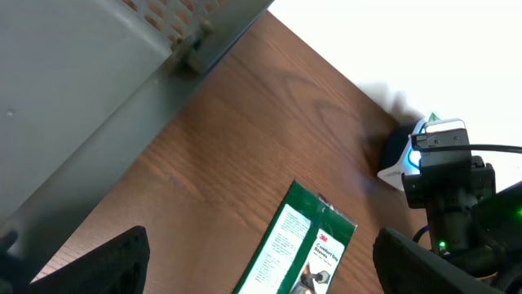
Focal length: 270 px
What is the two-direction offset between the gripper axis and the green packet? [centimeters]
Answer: 5.6 cm right / 24.8 cm down
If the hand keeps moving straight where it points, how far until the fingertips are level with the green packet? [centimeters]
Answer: 22.1 cm
